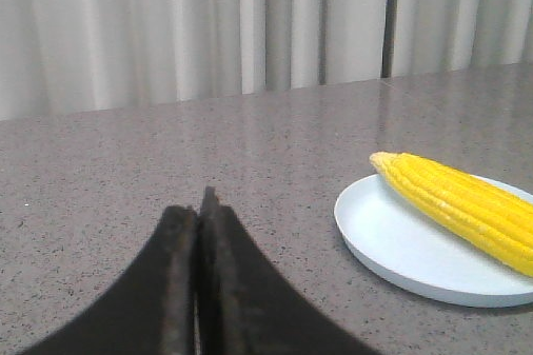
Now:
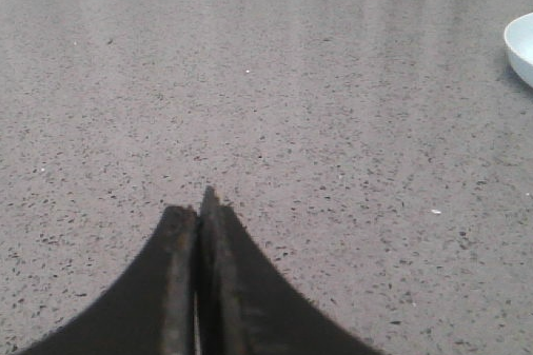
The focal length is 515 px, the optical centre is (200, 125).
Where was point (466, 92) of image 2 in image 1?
[309, 263]
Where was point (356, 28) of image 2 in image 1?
[231, 193]
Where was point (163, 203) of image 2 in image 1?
out of view
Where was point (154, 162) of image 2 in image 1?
out of view
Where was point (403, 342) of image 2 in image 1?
out of view
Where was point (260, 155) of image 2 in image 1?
hidden
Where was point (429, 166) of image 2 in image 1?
hidden
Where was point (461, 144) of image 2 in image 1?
hidden
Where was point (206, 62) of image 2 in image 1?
[109, 244]
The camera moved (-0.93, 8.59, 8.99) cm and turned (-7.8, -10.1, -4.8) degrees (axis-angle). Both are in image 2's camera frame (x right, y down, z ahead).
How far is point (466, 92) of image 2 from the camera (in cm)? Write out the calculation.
Match in image 1: (309, 263)
Lens distortion: small
Corrected for the turn = (309, 263) rotated by (7.8, 10.1, 4.8) degrees = (394, 208)
Shift in y = 208 - 92 = 116 px
Pixels from centre = 208 - 125 = 83 px
Depth = (focal length · move down - pixels from centre · move ahead) / shift = (515 · 8.59 - 83 · 8.99) / 116 = (4423.85 - 746.17) / 116 = 3677.68 / 116 = 31.7 cm
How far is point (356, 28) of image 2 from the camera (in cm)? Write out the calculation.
Match in image 1: (231, 193)
Lens distortion: small
Corrected for the turn = (231, 193) rotated by (7.8, 10.1, 4.8) degrees = (320, 129)
Shift in y = 129 - 28 = 101 px
Pixels from centre = 129 - 125 = 4 px
Depth = (focal length · move down - pixels from centre · move ahead) / shift = (515 · 8.59 - 4 · 8.99) / 101 = (4423.85 - 35.96) / 101 = 4387.89 / 101 = 43.4 cm
